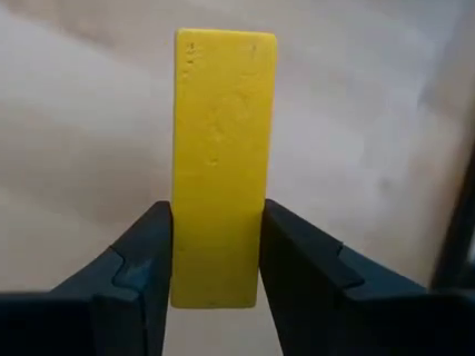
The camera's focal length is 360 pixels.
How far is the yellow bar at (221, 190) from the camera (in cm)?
9.3
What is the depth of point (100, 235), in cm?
20.8
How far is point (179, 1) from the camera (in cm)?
21.3
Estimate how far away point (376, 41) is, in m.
0.232
